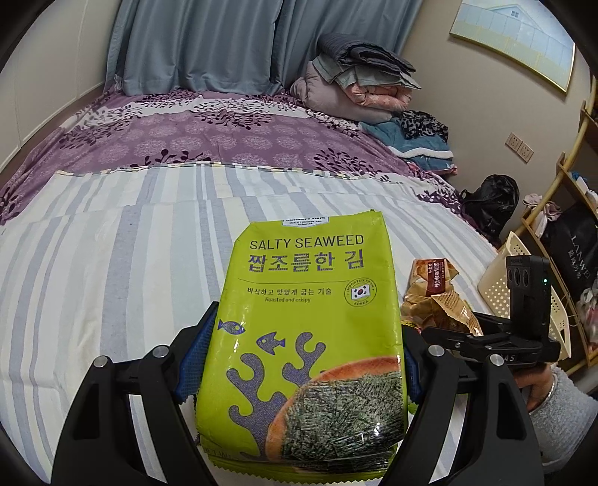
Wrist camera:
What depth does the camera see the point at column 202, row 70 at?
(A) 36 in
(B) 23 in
(A) 36 in
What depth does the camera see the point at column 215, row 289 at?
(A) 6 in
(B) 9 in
(B) 9 in
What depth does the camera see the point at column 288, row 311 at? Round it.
4 in.
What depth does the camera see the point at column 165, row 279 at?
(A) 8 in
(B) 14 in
(A) 8 in
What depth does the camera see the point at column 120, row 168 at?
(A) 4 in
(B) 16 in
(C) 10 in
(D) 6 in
(B) 16 in
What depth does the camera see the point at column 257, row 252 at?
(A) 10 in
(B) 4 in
(B) 4 in
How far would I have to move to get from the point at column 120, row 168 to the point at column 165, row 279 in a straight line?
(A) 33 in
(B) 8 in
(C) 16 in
(C) 16 in
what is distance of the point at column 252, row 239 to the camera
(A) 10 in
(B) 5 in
(B) 5 in
